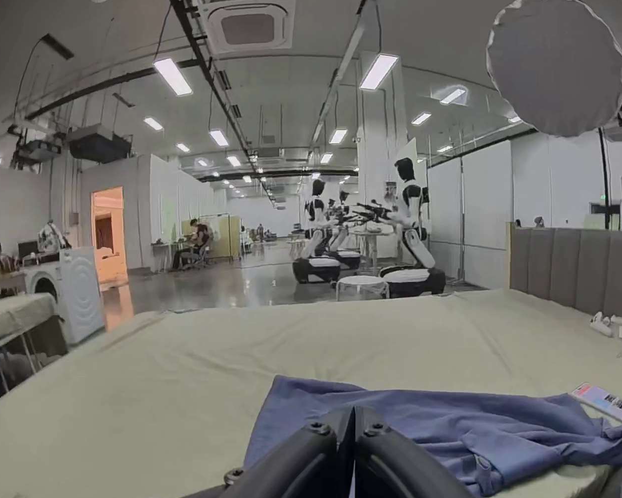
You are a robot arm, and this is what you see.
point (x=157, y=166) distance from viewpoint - 274 in
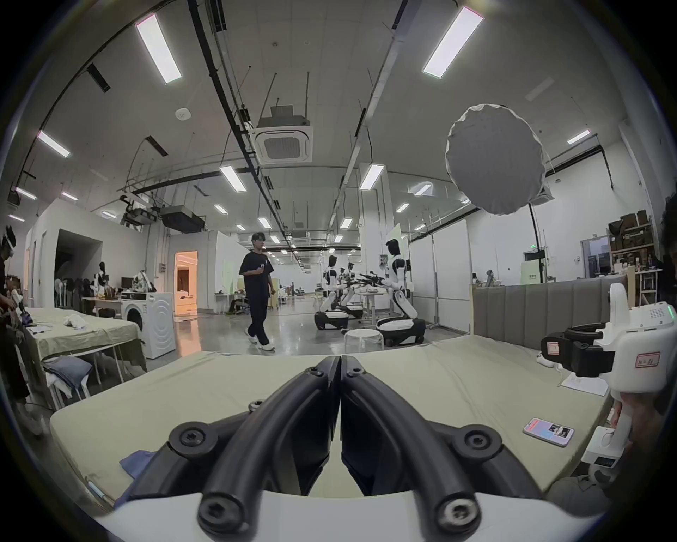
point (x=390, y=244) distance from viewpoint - 116 in
